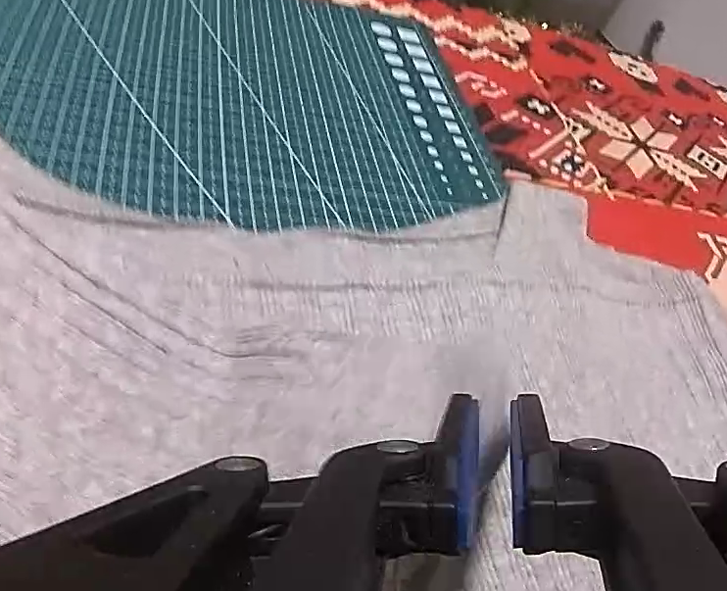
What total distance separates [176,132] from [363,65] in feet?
0.432

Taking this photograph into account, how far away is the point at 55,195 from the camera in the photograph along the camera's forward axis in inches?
8.84

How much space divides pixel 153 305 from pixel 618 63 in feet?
1.489

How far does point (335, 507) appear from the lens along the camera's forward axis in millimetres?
85

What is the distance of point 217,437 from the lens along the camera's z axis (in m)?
0.183

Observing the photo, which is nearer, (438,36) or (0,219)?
(0,219)

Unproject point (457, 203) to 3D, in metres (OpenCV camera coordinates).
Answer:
(0.041, -0.040, 0.316)

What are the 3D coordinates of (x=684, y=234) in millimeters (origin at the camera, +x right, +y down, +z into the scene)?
(174, -32, 369)

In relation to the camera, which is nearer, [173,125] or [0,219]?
[0,219]

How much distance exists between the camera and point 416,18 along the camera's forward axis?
45.5 centimetres

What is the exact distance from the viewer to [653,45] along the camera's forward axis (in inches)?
64.30

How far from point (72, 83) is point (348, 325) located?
16.5cm

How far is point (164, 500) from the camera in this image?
0.286ft

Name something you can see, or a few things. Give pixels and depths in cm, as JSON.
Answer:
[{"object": "mat", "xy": [210, 90], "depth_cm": 31.4}]

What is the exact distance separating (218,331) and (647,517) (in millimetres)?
148

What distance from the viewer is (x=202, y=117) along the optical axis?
0.977 feet

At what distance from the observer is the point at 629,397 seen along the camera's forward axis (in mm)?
250
